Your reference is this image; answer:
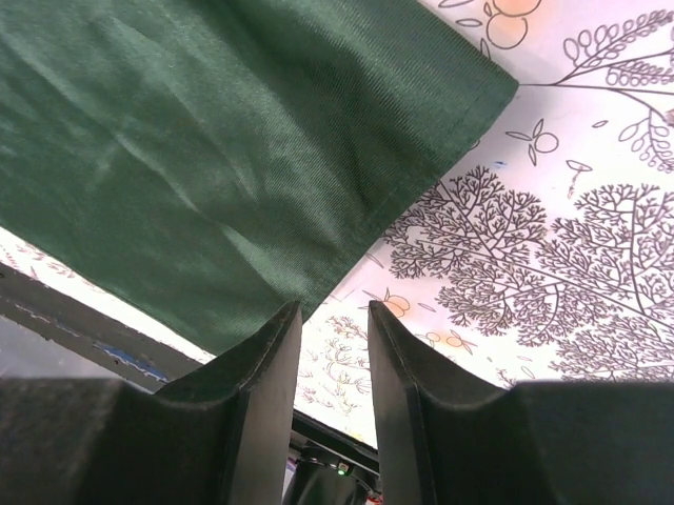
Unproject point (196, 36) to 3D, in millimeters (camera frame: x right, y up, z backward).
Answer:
(-42, 65, -121)

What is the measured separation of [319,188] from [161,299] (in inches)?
5.98

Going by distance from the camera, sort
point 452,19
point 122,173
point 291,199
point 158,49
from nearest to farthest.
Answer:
1. point 452,19
2. point 158,49
3. point 291,199
4. point 122,173

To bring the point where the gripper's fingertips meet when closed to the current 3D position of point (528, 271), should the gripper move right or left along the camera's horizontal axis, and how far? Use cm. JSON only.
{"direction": "right", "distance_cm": 6.5}

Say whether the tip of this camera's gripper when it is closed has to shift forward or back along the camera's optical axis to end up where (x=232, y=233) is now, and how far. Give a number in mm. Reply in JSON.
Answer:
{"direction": "forward", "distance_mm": 32}

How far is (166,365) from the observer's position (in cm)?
33.4

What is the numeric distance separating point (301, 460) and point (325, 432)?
1.51 inches

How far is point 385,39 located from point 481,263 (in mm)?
80

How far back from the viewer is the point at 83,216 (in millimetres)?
213

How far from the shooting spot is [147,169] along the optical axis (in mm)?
171

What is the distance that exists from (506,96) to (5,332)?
1.838 feet

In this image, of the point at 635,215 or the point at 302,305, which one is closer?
the point at 635,215

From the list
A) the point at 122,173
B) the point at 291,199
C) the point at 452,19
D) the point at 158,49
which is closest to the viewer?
the point at 452,19

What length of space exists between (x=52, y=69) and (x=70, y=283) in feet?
0.596

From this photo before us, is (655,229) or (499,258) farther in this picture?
(499,258)

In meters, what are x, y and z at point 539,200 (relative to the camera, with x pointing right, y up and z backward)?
(0.058, 0.016, -0.118)

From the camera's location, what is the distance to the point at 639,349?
143 millimetres

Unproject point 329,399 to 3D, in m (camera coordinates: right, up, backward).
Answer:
(-0.005, -0.091, -0.264)

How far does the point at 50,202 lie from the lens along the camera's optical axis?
0.216 metres

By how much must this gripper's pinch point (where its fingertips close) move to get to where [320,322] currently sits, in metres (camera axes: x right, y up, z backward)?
(-0.007, -0.013, -0.056)

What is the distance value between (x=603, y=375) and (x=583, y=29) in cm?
12.9

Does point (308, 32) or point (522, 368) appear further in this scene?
point (522, 368)

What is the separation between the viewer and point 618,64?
0.089 metres

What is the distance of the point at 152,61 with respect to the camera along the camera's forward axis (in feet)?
0.435

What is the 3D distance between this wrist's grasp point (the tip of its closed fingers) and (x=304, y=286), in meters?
0.041

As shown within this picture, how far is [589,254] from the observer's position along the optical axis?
0.407ft

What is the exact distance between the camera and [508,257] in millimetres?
136
